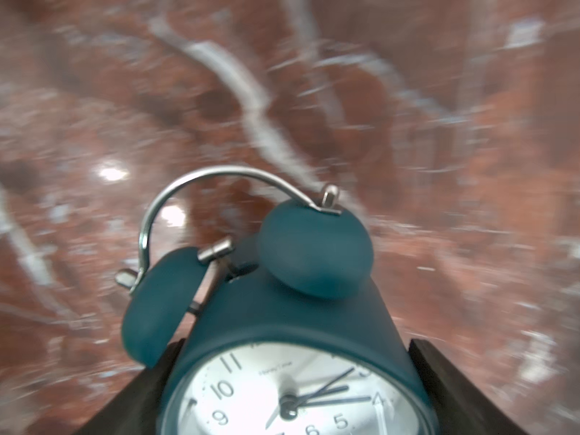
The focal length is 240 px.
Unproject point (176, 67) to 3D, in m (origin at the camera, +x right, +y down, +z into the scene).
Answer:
(-0.044, -0.055, 0.096)

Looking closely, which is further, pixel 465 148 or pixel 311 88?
pixel 465 148

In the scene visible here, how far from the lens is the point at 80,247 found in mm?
117

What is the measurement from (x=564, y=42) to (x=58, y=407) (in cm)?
33.7

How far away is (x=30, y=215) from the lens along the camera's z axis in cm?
10.8

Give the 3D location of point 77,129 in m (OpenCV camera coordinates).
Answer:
(-0.084, -0.032, 0.099)

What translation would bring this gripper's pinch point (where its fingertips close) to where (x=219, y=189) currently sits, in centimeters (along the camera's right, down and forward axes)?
(-3.7, -6.3, 2.2)

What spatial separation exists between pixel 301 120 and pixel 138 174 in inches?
2.98

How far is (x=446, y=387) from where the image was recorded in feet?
0.223

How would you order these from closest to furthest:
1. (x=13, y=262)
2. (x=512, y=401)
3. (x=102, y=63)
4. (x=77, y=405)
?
(x=102, y=63) < (x=13, y=262) < (x=77, y=405) < (x=512, y=401)

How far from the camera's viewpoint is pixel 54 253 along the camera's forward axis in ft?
0.380

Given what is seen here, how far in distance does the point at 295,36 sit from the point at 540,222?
19.8 cm

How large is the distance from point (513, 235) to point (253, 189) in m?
0.180

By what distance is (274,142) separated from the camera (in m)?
0.113

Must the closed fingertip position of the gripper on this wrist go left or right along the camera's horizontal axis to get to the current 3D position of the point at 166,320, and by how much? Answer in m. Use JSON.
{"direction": "left", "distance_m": 0.039}

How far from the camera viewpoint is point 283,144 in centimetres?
11.4

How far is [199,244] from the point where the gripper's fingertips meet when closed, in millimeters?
69

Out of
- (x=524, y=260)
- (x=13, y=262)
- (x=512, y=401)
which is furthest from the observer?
(x=512, y=401)

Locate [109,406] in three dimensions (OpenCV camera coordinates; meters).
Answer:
(-0.048, 0.048, 0.068)

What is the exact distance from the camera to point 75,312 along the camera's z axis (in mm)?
129

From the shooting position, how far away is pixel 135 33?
91mm

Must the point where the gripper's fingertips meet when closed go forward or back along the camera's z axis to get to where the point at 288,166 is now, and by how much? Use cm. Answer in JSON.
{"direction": "forward", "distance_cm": 2.3}

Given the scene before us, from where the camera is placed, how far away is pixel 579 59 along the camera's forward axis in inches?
4.84

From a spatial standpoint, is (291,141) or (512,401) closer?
(291,141)

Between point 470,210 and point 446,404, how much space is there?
11.8 cm

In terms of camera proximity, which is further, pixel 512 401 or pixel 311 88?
pixel 512 401

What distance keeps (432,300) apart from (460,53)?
0.473 ft
